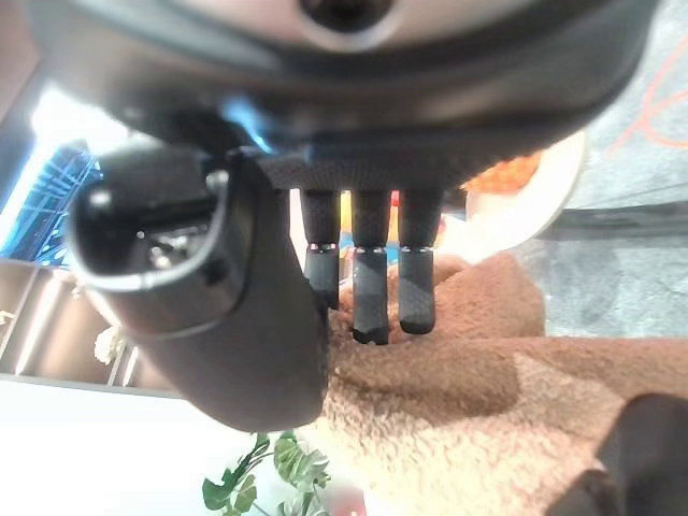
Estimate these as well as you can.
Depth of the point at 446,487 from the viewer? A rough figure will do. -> about 9 cm
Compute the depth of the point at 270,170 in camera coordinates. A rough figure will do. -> about 6 cm
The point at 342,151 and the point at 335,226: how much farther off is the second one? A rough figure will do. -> about 7 cm
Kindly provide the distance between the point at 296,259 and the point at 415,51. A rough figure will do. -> about 5 cm
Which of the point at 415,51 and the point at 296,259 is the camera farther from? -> the point at 296,259
